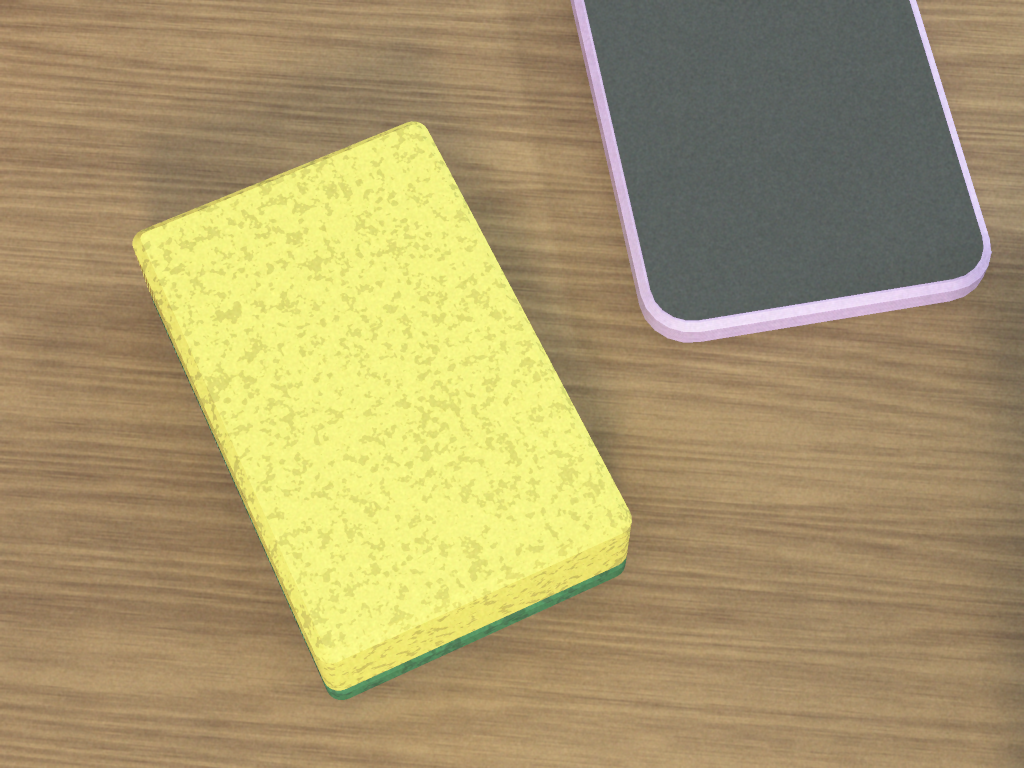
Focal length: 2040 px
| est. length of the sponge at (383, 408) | 10 cm |
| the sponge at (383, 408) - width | 7 cm |
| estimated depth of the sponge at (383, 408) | 40 cm |
